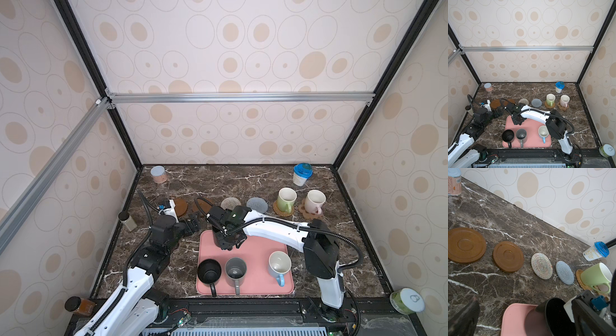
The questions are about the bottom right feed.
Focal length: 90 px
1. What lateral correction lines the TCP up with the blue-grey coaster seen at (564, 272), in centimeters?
Right 17.8 cm
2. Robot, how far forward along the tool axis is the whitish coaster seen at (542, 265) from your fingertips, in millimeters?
254 mm
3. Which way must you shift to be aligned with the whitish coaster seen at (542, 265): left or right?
Right
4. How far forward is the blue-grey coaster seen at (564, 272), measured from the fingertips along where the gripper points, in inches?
11.1 in
